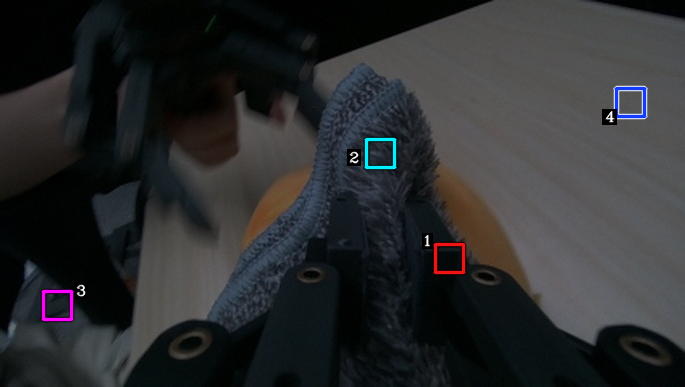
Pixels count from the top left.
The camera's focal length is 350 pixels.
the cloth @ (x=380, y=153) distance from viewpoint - 9.8cm
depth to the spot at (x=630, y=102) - 30.1cm
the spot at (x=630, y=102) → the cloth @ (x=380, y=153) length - 32.3cm
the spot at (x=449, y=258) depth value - 7.2cm
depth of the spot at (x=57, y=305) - 117.4cm
